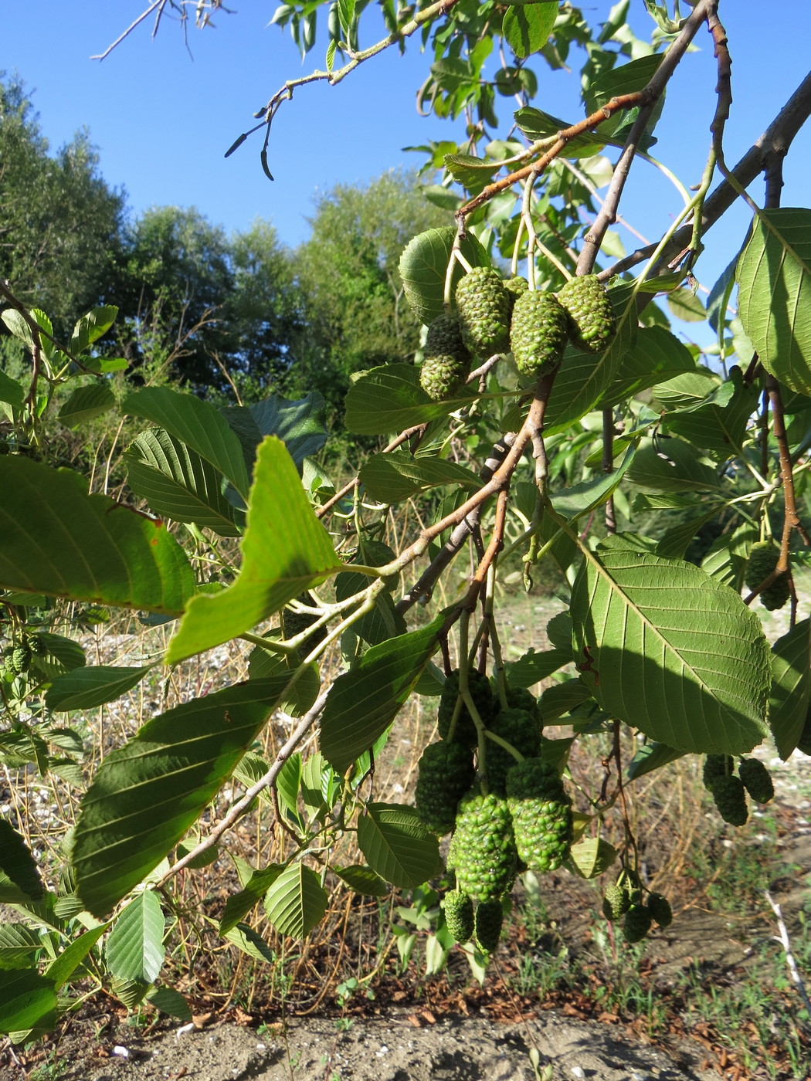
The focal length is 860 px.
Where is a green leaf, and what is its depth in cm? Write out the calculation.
Pixel: (161, 788)
Edge pixels: (77, 888), (254, 680)
Span in the image = √((254 - 77)² + (888 - 680)²) = 273 px
Actual span ≈ 5.2 cm
Distance from the camera = focal length × actual span / span in the image = 860 × 5.2 / 273 = 16.4 cm
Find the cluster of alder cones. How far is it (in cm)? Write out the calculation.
Pixel: (513, 327)
Edge pixels: (424, 349), (610, 304)
Span in the image = √((610 - 424)² + (349 - 304)²) = 191 px
Actual span ≈ 4.9 cm
Distance from the camera = focal length × actual span / span in the image = 860 × 4.9 / 191 = 22.1 cm
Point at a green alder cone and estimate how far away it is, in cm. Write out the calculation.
Pixel: (483, 848)
Edge pixels: (480, 792), (486, 899)
Span in the image = √((486 - 480)² + (899 - 792)²) = 107 px
Actual span ≈ 2.4 cm
Distance from the camera = focal length × actual span / span in the image = 860 × 2.4 / 107 = 19.3 cm
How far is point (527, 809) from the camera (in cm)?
18.5
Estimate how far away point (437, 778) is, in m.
0.204
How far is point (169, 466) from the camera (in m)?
0.241
